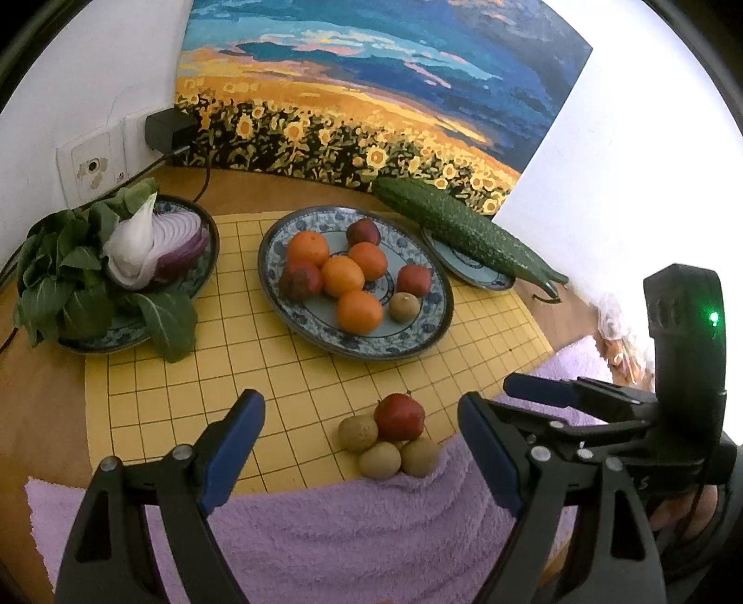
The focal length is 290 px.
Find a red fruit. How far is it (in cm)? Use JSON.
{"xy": [398, 414], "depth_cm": 16.4}
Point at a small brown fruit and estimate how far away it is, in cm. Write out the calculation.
Position in the image: (403, 305)
Endpoints: (389, 307), (420, 307)
Size in the image = 420 - 389 = 31 px
Actual size ~ 2.5 cm
Distance from the camera = focal length * actual size / size in the image = 290 * 2.5 / 31 = 23.4 cm
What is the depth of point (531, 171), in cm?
33.3
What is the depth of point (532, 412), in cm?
11.4
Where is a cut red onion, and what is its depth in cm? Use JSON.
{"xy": [181, 239], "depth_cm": 15.4}
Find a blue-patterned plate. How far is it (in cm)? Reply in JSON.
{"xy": [393, 340], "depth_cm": 21.8}
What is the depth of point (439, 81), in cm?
23.8
